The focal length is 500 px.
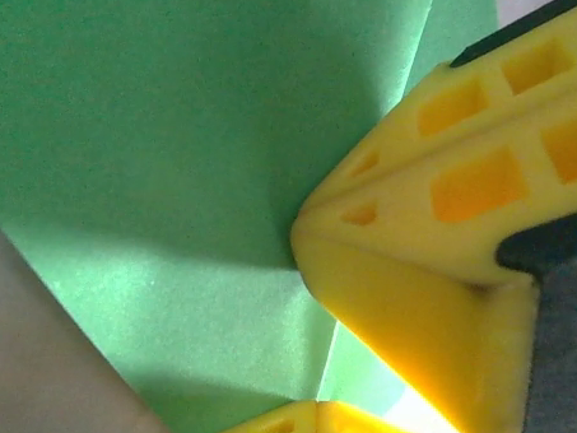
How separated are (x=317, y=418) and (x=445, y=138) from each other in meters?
0.049

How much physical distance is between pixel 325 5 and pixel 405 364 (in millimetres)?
50

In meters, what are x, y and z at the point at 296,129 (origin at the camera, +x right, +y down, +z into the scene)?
(0.001, -0.012, 0.072)

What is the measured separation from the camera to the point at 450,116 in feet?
0.243

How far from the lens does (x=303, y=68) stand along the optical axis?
7.0 centimetres

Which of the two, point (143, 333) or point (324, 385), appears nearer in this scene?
point (143, 333)

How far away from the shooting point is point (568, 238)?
0.041 m

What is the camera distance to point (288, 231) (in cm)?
7.6

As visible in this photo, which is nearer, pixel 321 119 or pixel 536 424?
pixel 536 424

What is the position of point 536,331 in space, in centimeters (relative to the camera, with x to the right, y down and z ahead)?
(2.3, 1.1, 4.4)

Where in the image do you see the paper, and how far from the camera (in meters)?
[164, 127], 0.059 meters

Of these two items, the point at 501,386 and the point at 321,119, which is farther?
the point at 321,119

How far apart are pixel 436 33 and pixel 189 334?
6.5 centimetres

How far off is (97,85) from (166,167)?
1.2 centimetres

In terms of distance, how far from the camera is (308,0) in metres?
0.068

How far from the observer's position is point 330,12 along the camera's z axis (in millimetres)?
71

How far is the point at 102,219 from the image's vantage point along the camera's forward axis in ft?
0.186

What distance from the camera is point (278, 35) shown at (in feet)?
0.217
